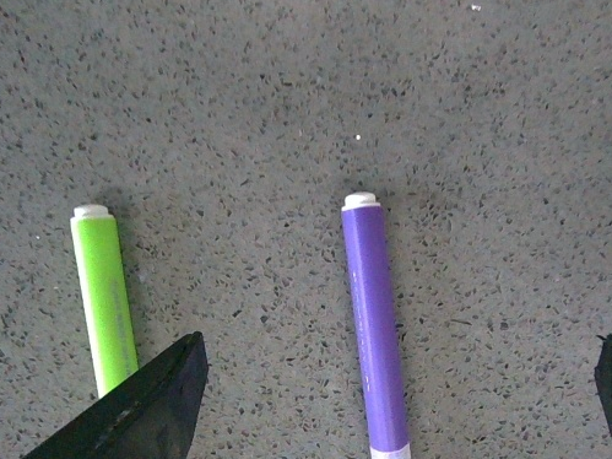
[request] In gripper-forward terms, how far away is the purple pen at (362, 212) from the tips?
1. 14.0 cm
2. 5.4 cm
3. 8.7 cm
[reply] 3
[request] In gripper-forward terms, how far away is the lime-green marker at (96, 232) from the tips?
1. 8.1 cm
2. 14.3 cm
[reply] 1
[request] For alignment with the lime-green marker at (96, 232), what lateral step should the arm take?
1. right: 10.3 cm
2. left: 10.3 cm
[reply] 2
